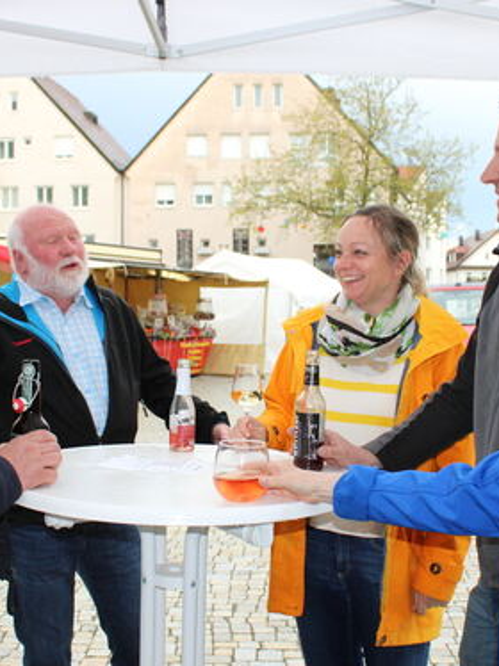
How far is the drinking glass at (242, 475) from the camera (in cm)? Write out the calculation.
Edges: (241, 438), (241, 503)
Physical span ≈ 15.9 cm
Apparent span = 503 - 438 = 65 px
Focal length ≈ 830 px
Distance = focal length · physical span / apparent span = 830 · 15.9 / 65 = 203.0 cm
